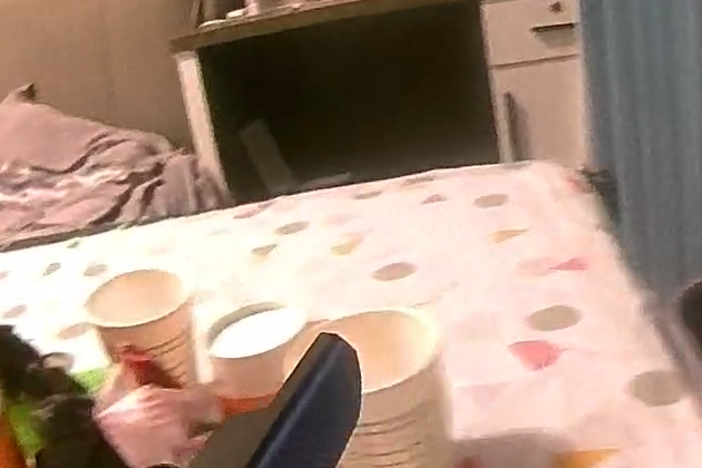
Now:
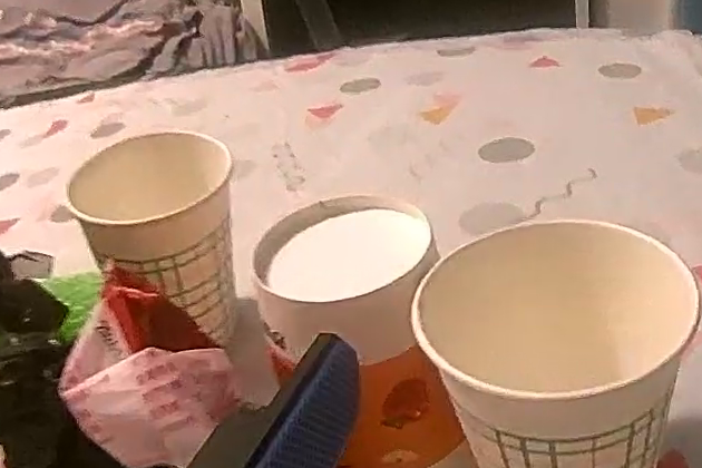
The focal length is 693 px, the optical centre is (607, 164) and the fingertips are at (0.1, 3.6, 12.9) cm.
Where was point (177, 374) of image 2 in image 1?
[164, 399]
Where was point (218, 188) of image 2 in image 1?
[184, 306]
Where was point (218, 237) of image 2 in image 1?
[186, 337]
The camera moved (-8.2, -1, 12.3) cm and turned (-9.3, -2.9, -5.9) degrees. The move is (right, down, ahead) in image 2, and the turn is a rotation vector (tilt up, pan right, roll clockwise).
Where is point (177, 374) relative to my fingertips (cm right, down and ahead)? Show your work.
Same point in image 1: (164, 399)
Lens distortion: too large to triangulate
Estimated depth ~ 13.7 cm
Right of the camera ~ -10.3 cm
Down from the camera ~ 5.0 cm
Offset = (right, down, depth) - fingertips = (-10.3, 5.0, 13.7) - (0.1, 3.6, 12.9) = (-10.4, 1.4, 0.8) cm
Between the fingers? no
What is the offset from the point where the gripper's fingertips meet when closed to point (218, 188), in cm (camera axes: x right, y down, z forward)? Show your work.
Same point in image 1: (184, 306)
Lens distortion: too large to triangulate
Estimated depth ~ 22.3 cm
Right of the camera ~ -14.1 cm
Down from the camera ~ 0.9 cm
Offset = (right, down, depth) - fingertips = (-14.1, 0.9, 22.3) - (0.1, 3.6, 12.9) = (-14.2, -2.7, 9.4) cm
Between the fingers? no
